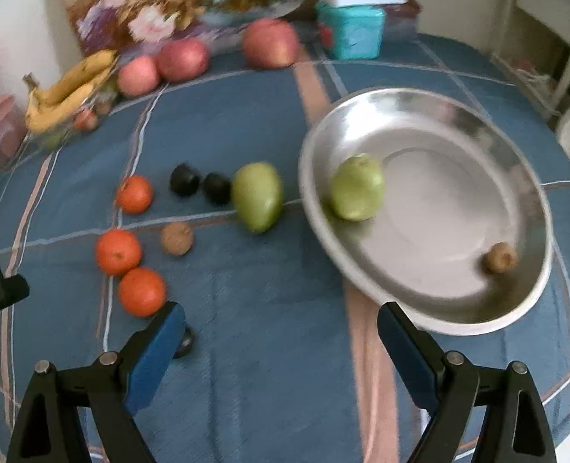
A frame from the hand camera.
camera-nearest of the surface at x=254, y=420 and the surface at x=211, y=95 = the surface at x=254, y=420
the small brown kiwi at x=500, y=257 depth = 14.3 cm
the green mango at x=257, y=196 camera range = 17.1 cm
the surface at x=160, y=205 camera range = 21.1 cm
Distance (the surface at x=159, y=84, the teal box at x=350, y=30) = 28.5 cm
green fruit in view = YES
